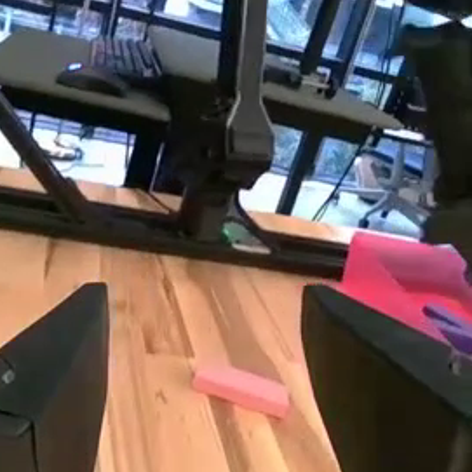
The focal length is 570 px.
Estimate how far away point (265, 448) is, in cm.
40.3
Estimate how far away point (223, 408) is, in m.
0.431
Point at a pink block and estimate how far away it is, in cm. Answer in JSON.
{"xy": [222, 382], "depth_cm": 43.9}
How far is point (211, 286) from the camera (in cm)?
60.0
